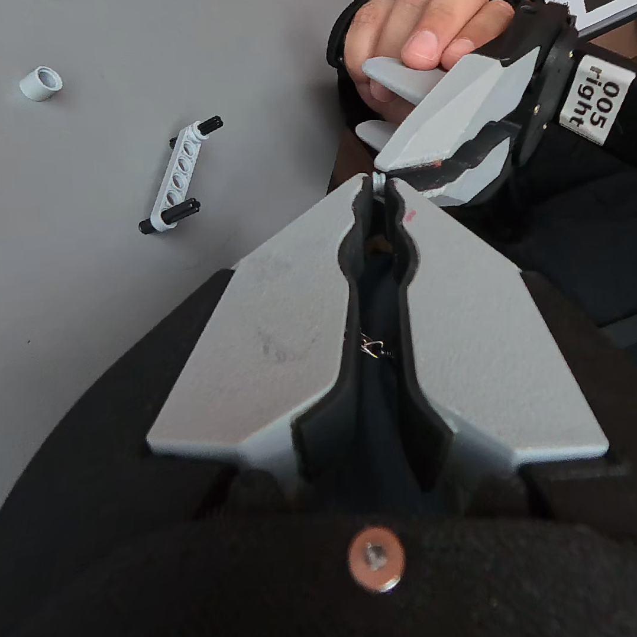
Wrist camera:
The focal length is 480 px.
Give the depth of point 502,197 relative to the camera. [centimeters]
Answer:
42.8 cm.
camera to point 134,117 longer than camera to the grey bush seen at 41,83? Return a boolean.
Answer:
True
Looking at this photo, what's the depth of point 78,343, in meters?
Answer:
0.143 m.
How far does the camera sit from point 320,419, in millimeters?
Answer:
74 mm.
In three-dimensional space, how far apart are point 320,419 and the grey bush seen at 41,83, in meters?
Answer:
0.128 m.
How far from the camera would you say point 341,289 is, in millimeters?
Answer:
91 mm.
